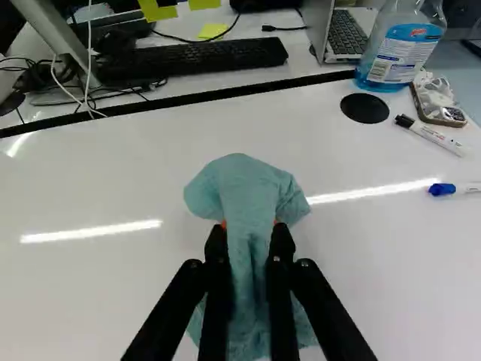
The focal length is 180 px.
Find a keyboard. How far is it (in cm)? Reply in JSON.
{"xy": [191, 60], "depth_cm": 39.9}
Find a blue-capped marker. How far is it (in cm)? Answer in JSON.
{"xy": [451, 189], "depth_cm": 23.9}
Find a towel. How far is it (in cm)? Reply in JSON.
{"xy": [252, 189], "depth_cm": 14.7}
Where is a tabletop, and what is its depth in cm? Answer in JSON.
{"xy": [98, 181], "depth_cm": 29.3}
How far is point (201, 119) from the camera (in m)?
0.356
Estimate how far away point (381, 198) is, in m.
0.253
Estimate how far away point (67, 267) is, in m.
0.227
